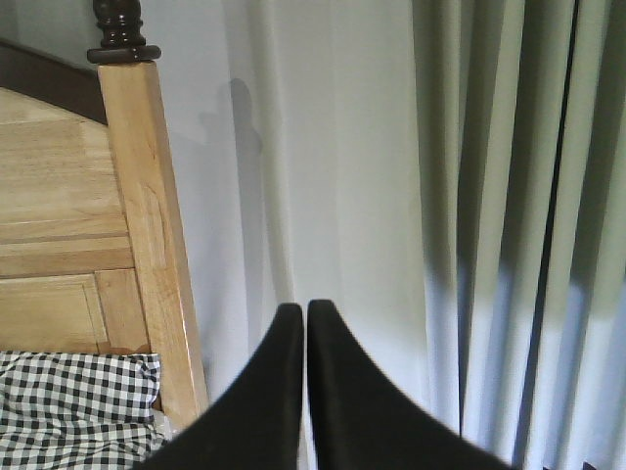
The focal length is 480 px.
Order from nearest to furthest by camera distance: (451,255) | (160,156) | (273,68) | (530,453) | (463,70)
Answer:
(160,156), (273,68), (463,70), (451,255), (530,453)

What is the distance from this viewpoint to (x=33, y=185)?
2.225 ft

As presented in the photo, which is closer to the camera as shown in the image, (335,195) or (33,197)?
(33,197)

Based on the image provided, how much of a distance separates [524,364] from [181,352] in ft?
2.276

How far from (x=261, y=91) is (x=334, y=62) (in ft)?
0.415

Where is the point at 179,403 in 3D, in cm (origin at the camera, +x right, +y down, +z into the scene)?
(-19.5, 30.1, 77.1)

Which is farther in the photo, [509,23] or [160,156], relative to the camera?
[509,23]

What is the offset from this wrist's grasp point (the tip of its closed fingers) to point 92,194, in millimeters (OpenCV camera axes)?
(-294, -57, 559)

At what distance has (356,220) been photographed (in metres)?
0.859

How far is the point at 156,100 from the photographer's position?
2.192 feet

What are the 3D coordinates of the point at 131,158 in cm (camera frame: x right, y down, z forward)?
(-22.8, -7.4, 64.7)

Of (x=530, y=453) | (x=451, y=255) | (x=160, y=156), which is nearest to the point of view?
(x=160, y=156)

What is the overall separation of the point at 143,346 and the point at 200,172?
1.002 feet

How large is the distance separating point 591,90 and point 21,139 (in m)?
0.888

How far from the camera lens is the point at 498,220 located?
89.1 cm

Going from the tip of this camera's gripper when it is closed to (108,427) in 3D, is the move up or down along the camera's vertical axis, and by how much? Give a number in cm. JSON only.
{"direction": "down", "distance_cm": 26.7}

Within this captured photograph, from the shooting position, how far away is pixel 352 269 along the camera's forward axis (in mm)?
892

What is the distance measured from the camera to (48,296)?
0.733m

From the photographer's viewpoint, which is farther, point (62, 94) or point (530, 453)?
point (530, 453)

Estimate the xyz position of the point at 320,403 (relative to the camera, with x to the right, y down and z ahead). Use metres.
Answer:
(0.003, 0.032, 0.082)

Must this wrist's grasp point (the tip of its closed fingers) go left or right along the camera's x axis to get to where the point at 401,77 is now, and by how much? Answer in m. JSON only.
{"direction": "right", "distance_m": 0.152}

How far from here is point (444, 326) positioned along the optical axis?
3.158 ft

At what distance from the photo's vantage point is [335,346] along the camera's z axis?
0.226 feet

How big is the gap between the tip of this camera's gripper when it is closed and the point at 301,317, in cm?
1.6

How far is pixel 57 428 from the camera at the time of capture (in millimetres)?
676

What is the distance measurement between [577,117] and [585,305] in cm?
39.0

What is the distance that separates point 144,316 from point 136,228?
0.468 ft
